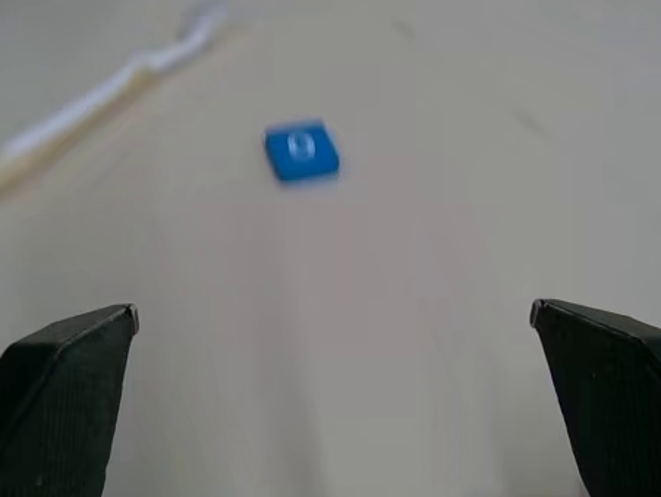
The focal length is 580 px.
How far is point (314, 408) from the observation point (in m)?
0.23

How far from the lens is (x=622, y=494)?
76 millimetres

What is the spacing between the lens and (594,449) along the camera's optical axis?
83mm

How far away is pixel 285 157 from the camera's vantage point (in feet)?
1.00

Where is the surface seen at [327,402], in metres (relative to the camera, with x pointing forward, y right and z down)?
(0.233, -0.001, 0.062)

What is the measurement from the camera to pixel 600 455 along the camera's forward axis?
0.08m

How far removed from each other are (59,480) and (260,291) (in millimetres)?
195

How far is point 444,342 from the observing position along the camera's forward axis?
25.3 cm

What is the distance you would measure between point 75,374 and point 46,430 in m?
0.01

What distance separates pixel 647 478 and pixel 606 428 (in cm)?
1.0

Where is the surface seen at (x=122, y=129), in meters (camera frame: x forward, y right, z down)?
(0.316, -0.114, -0.065)

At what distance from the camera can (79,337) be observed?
0.259 feet

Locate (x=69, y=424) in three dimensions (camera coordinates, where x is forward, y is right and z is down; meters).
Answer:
(0.072, -0.033, 0.022)

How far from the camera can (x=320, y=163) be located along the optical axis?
306 mm

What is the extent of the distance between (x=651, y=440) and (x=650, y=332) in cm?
1.5

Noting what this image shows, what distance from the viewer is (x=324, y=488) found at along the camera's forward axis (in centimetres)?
21.1
